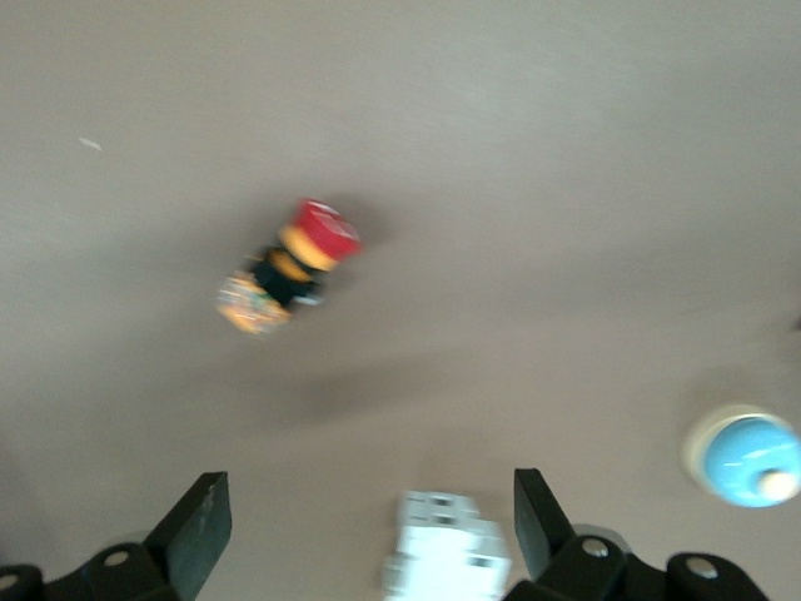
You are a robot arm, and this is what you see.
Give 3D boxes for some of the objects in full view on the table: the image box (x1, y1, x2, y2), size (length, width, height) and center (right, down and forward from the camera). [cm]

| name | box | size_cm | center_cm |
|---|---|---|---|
| toy figure | [218, 199, 360, 333] | [8.3, 4.1, 3.1] | [-6.1, -1.7, 27.2] |

